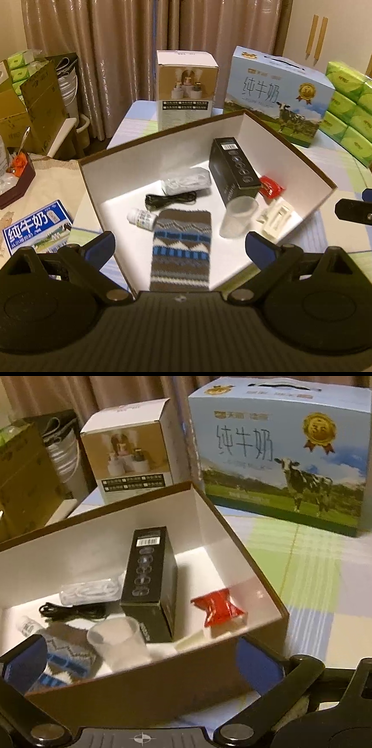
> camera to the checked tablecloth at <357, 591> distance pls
376 millimeters
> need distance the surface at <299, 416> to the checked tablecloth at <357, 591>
234 millimeters
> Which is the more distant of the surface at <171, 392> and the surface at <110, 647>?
the surface at <171, 392>
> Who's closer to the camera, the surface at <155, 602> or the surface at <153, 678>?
the surface at <153, 678>
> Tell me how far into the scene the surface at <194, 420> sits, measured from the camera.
460 millimeters
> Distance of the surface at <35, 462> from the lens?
1171 millimeters
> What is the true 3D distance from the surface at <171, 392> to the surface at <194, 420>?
933 millimeters
